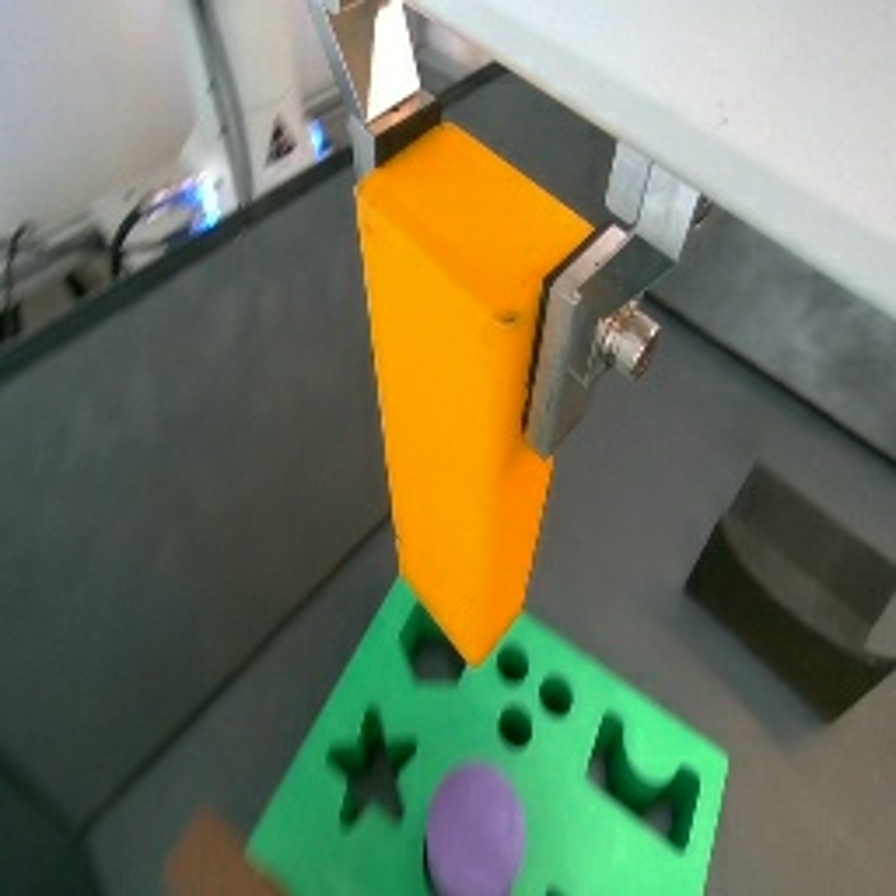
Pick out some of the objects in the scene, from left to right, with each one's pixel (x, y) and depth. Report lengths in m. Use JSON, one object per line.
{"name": "purple cylinder", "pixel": [474, 820], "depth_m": 0.275}
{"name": "green shape sorter board", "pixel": [621, 796], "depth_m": 0.362}
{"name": "black curved block", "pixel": [792, 582], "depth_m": 0.444}

